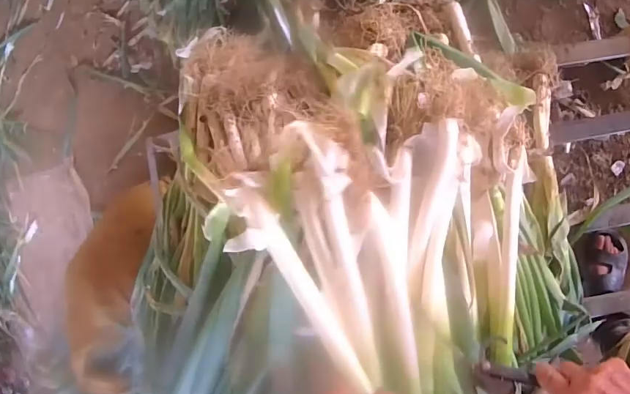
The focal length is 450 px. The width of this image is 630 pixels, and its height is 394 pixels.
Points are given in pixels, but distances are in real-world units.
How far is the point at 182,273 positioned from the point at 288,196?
0.297 metres

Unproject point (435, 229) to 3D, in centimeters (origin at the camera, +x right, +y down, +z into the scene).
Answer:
(14.5, 4.0, 53.3)

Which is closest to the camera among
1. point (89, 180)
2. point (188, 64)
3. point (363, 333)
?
point (363, 333)

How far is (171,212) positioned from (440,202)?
0.466 meters

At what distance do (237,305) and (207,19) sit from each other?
90.6 cm

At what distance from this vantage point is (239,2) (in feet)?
3.822

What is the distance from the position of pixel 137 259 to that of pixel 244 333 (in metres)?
0.536

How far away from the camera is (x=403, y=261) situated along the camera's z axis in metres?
0.522

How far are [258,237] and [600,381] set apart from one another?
387mm

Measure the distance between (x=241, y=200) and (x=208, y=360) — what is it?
0.309m

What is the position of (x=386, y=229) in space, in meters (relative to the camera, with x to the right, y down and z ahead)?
(0.082, 0.038, 0.515)

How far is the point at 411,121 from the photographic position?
1.716ft

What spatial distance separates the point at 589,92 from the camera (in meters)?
0.919

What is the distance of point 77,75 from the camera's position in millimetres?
1563

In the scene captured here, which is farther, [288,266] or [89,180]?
[89,180]

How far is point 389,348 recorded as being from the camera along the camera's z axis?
50.1cm

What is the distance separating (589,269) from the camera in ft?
3.044

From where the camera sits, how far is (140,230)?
1150 mm

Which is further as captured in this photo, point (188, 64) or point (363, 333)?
point (188, 64)

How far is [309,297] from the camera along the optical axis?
48.0 centimetres

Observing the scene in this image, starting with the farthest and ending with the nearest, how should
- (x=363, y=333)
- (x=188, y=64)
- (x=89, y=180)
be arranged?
(x=89, y=180) → (x=188, y=64) → (x=363, y=333)

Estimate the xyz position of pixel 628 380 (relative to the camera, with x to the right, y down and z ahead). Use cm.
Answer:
(28.7, 18.5, 32.9)
